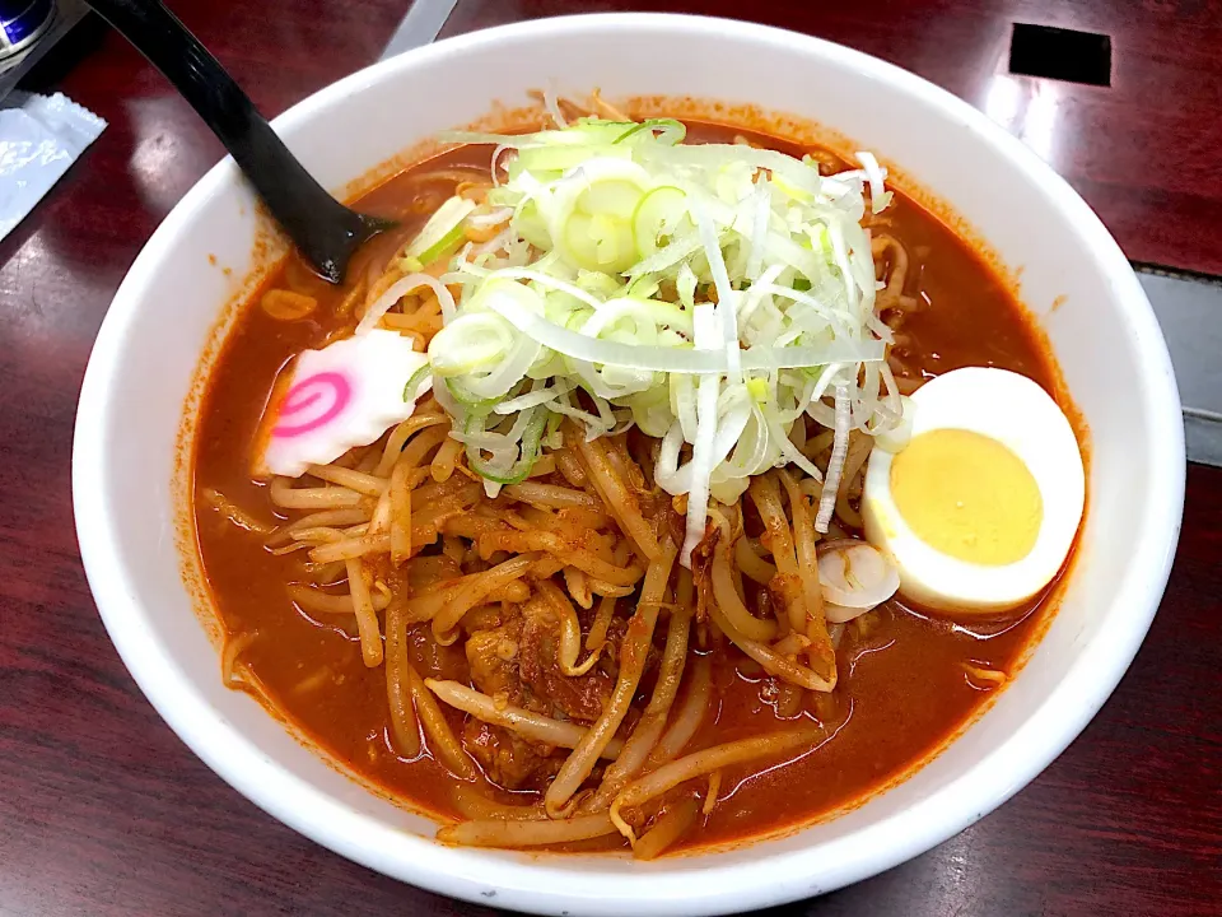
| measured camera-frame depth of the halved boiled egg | 25.2 cm |
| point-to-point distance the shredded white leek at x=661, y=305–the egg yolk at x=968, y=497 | 8.1 cm |
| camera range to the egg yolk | 25.1 cm |
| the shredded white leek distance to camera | 23.1 cm |
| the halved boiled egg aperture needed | 4.7 cm |
